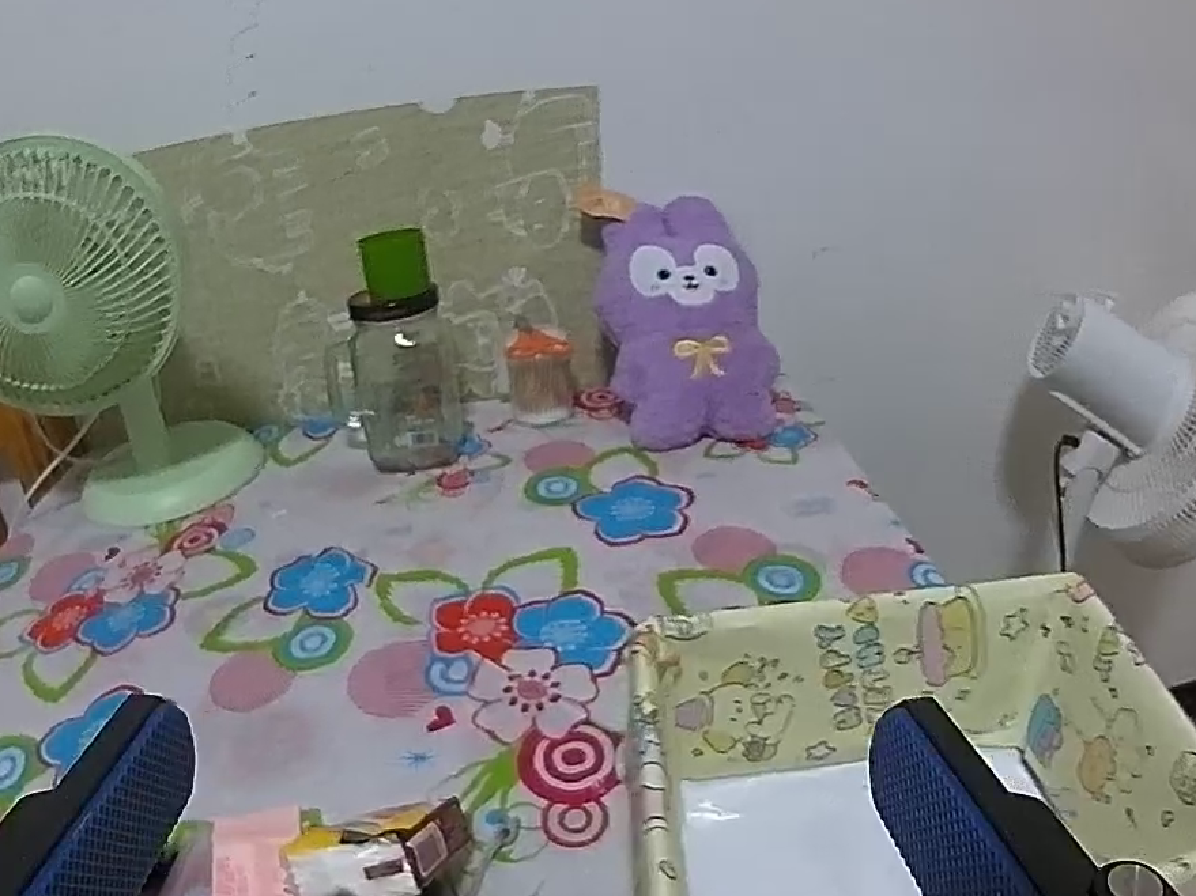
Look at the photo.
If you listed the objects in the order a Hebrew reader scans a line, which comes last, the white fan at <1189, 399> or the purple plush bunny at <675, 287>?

the purple plush bunny

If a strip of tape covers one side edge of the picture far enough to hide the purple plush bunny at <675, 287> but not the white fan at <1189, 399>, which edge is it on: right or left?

left

